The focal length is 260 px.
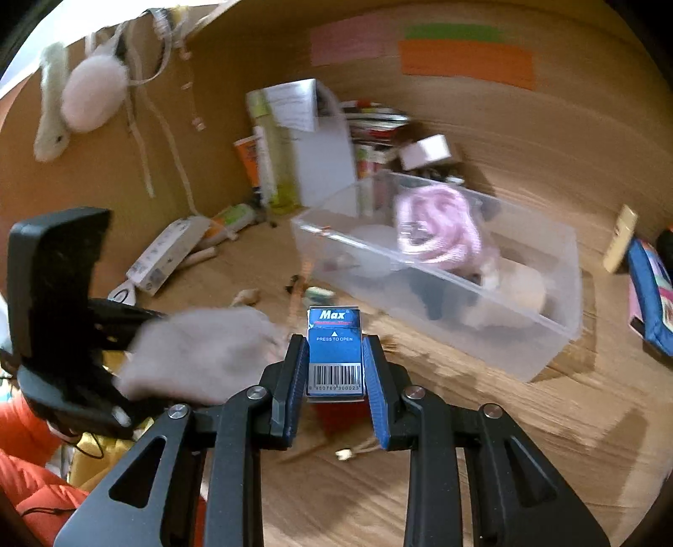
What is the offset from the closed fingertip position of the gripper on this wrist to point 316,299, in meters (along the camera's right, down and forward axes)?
(-0.014, -0.019, 0.097)

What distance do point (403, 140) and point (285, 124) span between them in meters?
0.173

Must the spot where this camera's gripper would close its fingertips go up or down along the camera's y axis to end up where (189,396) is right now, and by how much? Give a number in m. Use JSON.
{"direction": "down", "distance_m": 0.019}

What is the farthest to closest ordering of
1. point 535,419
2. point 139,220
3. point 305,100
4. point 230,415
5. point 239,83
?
1. point 239,83
2. point 139,220
3. point 305,100
4. point 535,419
5. point 230,415

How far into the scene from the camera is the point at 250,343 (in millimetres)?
137

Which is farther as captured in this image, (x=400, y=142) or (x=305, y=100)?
(x=400, y=142)

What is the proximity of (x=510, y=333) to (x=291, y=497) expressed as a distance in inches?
7.32

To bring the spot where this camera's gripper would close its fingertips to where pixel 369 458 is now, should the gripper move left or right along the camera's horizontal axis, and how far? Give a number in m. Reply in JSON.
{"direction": "right", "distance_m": 0.024}

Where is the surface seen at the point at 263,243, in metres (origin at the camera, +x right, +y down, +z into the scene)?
(-0.100, -0.054, 0.370)

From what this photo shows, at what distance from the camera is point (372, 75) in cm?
33.0

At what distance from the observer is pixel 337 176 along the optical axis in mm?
362

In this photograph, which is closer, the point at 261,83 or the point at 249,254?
the point at 249,254

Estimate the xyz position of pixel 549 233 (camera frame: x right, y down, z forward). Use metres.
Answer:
(0.235, -0.050, 0.205)

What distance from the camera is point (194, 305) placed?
290 millimetres

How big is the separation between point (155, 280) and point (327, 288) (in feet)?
0.796

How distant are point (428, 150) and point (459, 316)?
0.790ft

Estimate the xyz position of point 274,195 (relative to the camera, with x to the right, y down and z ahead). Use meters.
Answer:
(-0.097, -0.143, 0.414)

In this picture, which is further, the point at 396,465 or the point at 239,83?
the point at 239,83

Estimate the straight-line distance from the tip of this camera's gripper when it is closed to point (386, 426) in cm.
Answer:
6.4

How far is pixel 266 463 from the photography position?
14.8 cm

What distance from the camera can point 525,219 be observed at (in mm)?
221

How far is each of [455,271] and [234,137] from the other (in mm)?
433

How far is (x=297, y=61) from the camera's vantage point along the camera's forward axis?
38.0cm

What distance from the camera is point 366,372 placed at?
4.13 inches

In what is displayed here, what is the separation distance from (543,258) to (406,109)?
0.991 feet

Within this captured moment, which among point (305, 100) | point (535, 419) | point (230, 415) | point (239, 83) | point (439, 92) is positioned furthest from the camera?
point (239, 83)

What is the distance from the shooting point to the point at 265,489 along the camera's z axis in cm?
13.2
